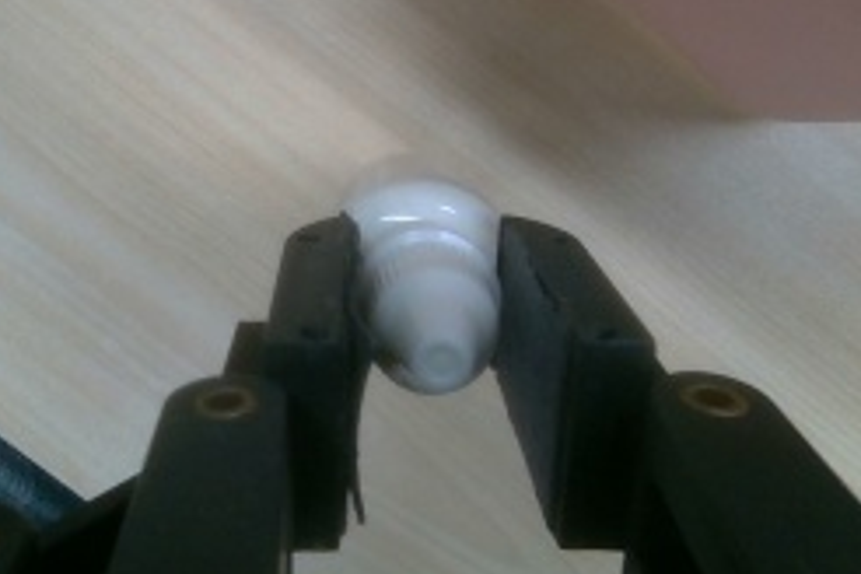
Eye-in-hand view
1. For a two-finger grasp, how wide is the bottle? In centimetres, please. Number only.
1.8
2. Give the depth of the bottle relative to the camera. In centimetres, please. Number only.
11.2
